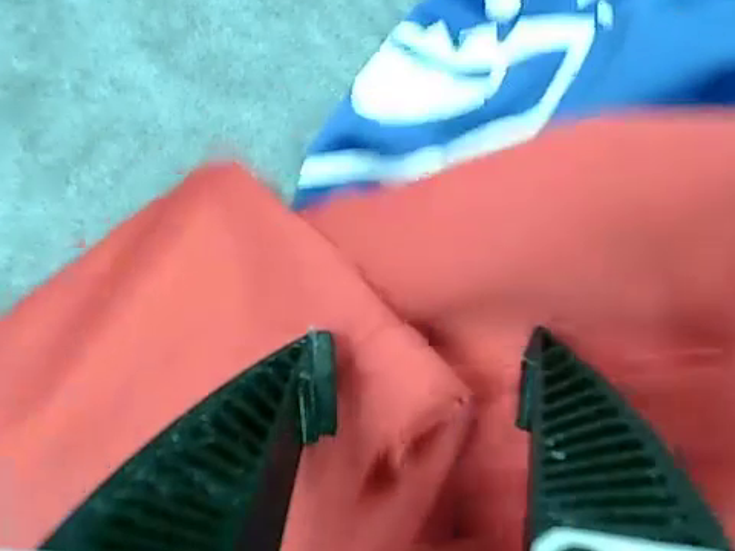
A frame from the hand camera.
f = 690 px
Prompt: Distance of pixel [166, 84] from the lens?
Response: 183 mm.

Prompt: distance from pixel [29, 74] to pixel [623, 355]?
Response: About 160 mm apart.

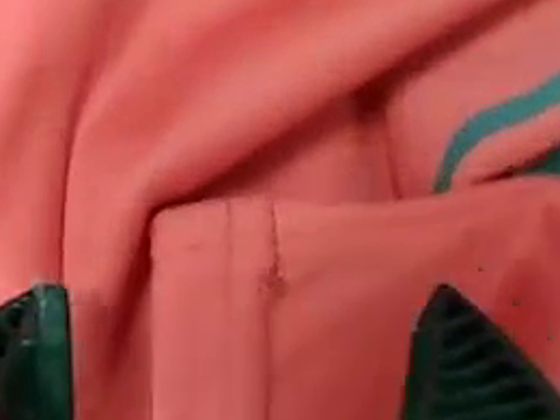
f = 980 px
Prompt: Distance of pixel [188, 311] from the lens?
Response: 141 mm.

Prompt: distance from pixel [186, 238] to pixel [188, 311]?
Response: About 10 mm apart.

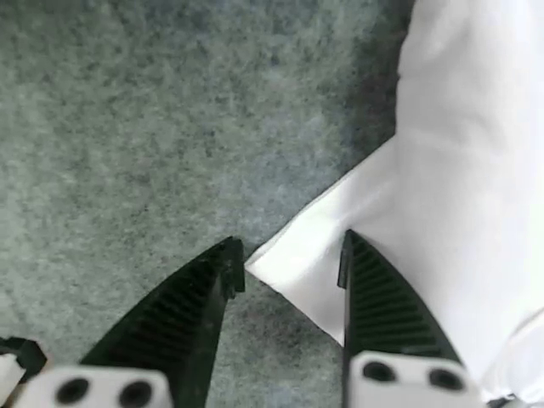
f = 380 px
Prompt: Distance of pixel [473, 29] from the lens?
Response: 91 mm.

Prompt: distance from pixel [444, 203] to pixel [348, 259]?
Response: About 31 mm apart.

